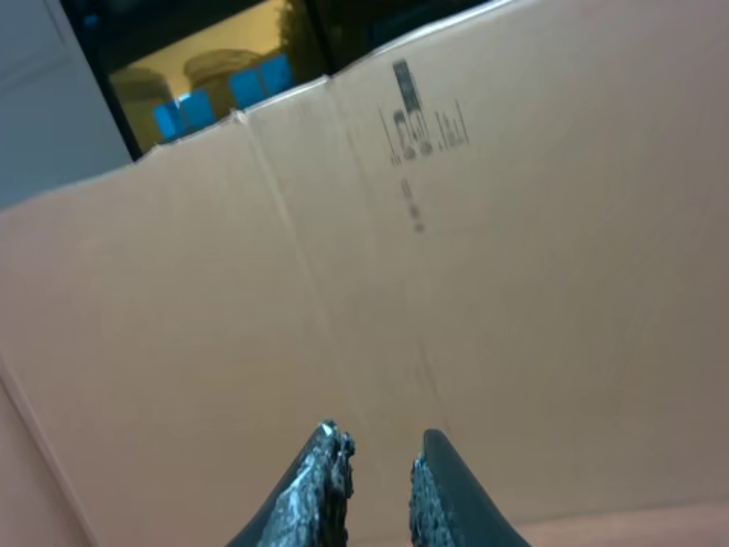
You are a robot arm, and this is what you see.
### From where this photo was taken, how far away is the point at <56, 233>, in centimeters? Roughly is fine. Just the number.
87

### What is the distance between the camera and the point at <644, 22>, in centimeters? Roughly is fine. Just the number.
56

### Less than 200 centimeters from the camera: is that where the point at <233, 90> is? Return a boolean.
False

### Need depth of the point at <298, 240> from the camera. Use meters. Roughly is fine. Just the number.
0.75

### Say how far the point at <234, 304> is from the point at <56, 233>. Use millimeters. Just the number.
342

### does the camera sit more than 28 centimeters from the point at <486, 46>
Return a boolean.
True

